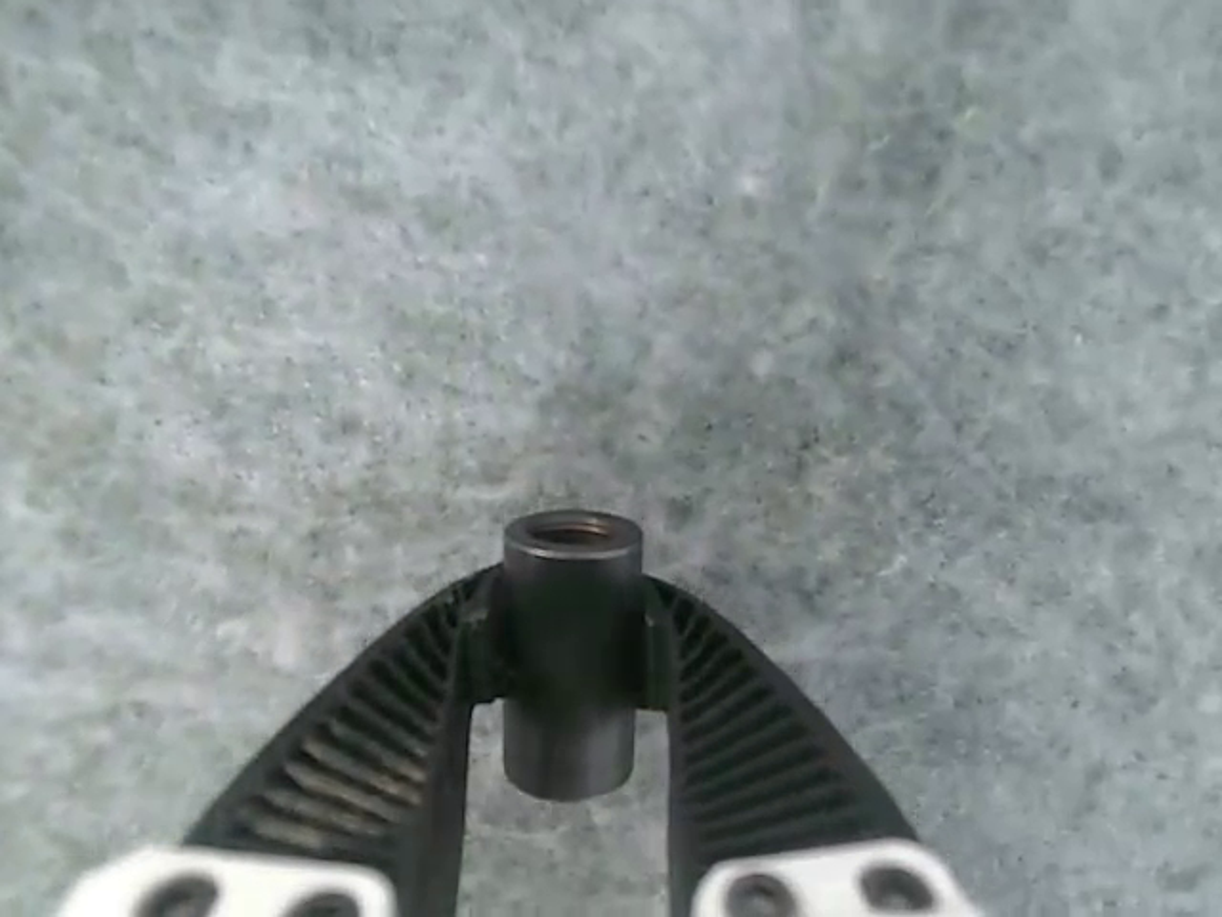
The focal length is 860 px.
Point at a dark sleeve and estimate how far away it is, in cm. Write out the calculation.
Position in the image: (571, 648)
Edges: (572, 511), (580, 799)
Apparent span = √((580 - 572)² + (799 - 511)²) = 288 px
Actual span ≈ 4.0 cm
Depth = focal length · actual span / apparent span = 860 · 4.0 / 288 = 11.9 cm
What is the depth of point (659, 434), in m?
0.136
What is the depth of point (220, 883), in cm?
7.0
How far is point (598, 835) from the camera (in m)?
0.142
